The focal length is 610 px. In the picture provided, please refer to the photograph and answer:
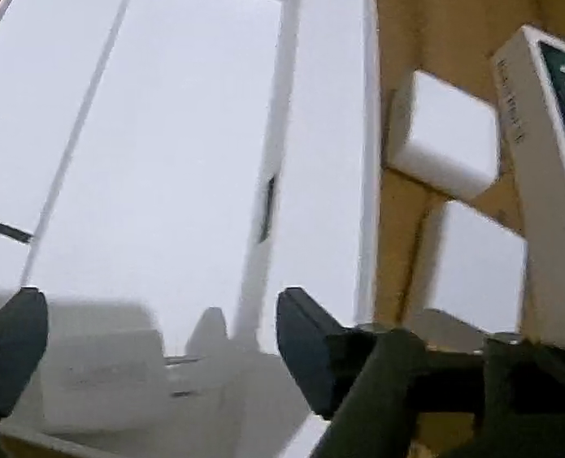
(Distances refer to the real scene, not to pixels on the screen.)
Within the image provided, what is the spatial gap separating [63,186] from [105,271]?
0.125 ft

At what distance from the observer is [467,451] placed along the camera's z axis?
0.07m

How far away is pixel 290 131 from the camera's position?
0.25 metres

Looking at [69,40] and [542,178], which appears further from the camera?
[542,178]

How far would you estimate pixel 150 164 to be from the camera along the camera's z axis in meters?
0.24

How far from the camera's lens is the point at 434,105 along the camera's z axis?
0.30 meters

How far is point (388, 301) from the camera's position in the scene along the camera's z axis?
0.26 m

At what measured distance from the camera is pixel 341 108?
0.875 feet

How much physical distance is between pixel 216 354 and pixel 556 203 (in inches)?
7.99

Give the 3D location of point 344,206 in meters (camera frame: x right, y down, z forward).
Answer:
(0.025, -0.009, 0.244)

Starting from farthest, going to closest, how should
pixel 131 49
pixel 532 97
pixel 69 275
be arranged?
1. pixel 532 97
2. pixel 131 49
3. pixel 69 275

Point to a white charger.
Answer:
[102, 381]

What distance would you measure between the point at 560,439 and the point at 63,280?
17.9cm

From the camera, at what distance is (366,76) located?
28.1cm

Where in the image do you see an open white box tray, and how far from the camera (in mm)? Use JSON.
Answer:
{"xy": [5, 80], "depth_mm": 205}

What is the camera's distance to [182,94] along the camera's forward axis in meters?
0.27

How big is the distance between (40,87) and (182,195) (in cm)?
7.2

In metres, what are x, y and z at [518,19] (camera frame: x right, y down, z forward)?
(0.185, -0.152, 0.416)
